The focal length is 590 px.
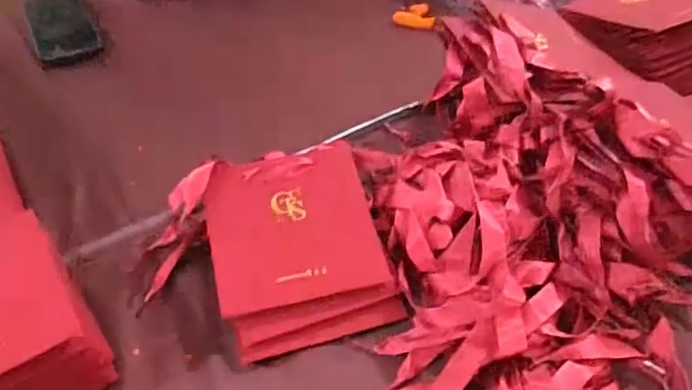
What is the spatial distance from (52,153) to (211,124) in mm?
187

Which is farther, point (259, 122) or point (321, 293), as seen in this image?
point (259, 122)

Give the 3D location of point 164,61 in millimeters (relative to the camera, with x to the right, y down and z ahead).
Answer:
(-239, -176, 775)

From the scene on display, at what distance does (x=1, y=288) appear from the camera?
42.8 cm

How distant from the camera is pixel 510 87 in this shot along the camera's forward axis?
21.43 inches

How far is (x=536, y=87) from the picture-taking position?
0.565 meters

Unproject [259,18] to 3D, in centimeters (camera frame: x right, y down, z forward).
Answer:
(-12.3, -25.2, 83.9)

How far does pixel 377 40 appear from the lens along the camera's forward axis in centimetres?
82.7

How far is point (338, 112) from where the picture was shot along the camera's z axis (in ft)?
2.558

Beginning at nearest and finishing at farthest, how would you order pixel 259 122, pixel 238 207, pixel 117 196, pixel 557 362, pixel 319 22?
pixel 557 362, pixel 238 207, pixel 117 196, pixel 259 122, pixel 319 22

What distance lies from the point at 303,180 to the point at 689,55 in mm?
486

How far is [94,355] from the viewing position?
0.422m

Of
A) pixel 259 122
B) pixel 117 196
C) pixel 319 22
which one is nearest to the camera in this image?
pixel 117 196

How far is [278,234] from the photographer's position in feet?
1.671

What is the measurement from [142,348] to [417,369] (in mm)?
220

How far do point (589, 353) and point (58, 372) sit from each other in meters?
0.390

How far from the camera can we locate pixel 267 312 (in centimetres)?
48.1

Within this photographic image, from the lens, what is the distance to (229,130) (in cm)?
74.6

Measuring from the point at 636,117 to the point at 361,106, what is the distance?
1.217ft

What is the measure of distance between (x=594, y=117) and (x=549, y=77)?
7.0 cm

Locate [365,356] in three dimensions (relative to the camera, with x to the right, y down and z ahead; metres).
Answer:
(0.015, 0.129, 0.472)

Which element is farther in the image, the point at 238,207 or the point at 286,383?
the point at 238,207

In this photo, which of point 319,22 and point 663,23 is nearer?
point 663,23
